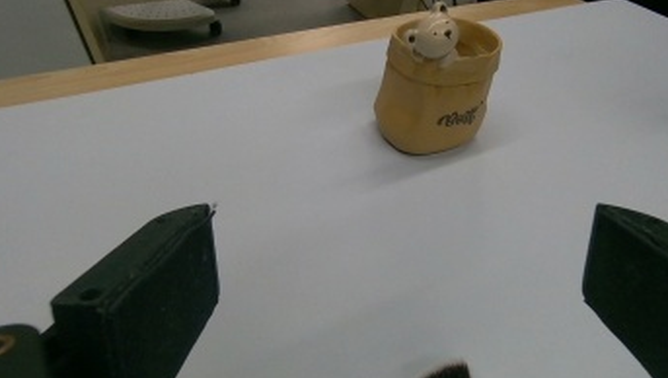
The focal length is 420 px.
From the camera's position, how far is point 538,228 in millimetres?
265

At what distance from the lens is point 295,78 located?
0.400 metres

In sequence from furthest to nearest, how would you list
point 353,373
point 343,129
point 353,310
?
point 343,129
point 353,310
point 353,373

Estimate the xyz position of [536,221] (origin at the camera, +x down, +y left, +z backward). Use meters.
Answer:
(0.021, -0.133, -0.270)

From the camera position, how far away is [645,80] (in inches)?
16.20

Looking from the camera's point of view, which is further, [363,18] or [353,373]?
[363,18]

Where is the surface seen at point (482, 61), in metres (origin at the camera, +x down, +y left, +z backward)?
(-0.084, -0.098, -0.276)

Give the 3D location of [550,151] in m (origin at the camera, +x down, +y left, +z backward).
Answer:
(-0.030, -0.171, -0.325)

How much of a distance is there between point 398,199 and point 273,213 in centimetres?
8.3

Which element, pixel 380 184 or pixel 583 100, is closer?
pixel 380 184

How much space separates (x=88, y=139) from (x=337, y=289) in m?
0.232

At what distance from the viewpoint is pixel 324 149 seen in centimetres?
32.4

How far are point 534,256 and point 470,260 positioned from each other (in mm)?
41

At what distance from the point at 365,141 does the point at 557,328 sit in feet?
0.611

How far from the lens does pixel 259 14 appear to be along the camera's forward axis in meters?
2.026

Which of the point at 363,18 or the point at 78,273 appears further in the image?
the point at 363,18

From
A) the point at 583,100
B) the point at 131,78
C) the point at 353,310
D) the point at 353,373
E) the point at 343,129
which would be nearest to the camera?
the point at 353,373

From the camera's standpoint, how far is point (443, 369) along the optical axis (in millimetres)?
196

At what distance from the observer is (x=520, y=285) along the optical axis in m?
0.234

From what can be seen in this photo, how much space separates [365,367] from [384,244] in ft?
0.255

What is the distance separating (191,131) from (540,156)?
0.895 ft

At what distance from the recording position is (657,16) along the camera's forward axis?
0.541 metres

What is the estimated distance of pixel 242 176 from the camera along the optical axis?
0.301 metres
